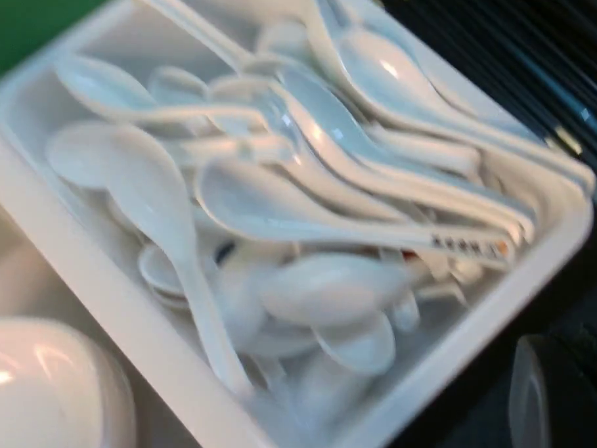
Tell me the distance from the camera to the spot at pixel (301, 81).
Answer: About 12.8 inches from the camera.
Estimate the camera's range to the spot at pixel (561, 429).
Answer: Around 3.3 inches.
How far from the spot at pixel (421, 323) is the spot at pixel (234, 148)?
Answer: It's about 5.5 inches.
depth from camera for the spot at pixel (421, 323)
Answer: 12.9 inches from the camera.
Does the camera see the spot at pixel (234, 148) at a greater distance than the spot at pixel (545, 63)? (yes/no)
Answer: No
I want to know how far the spot at pixel (267, 376) is from the camera.
Answer: Around 13.7 inches.
What is the distance between the camera and the spot at pixel (87, 139)?
Answer: Roughly 13.6 inches from the viewpoint.
